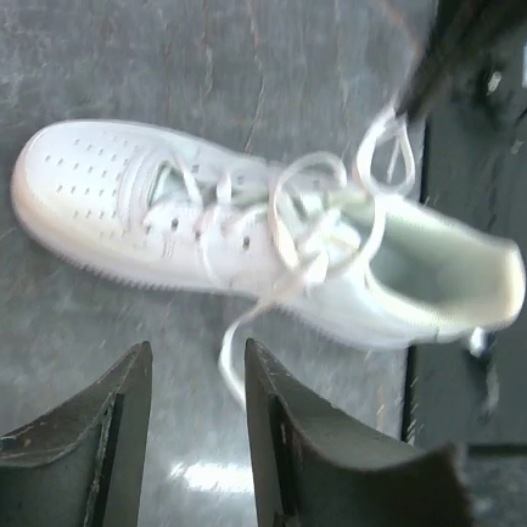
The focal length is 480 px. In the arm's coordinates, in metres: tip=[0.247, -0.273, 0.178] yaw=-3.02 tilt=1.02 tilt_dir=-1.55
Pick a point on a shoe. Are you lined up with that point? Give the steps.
Shoe: pixel (145, 206)
Spot straight below the gripper: (161, 355)
Error right in the image ≈ -0.014 m
Error up in the image ≈ 0.077 m
Image right, in the arm's axes = (cos(yaw), sin(yaw)) = (cos(-3.02), sin(-3.02)) = (-0.993, -0.121)
Image up, in the arm's axes = (-sin(yaw), cos(yaw)) = (0.121, -0.993)
Move = error right × image right + error up × image up = -0.014 × (-0.993, -0.121) + 0.077 × (0.121, -0.993) = (0.023, -0.075) m
New position = tip + move = (0.247, -0.273) + (0.023, -0.075) = (0.270, -0.348) m
Distance to move = √(0.023² + (-0.075)²) = 0.078 m
Lined up (within 0.02 m)? 0.078 ≥ 0.02, so no
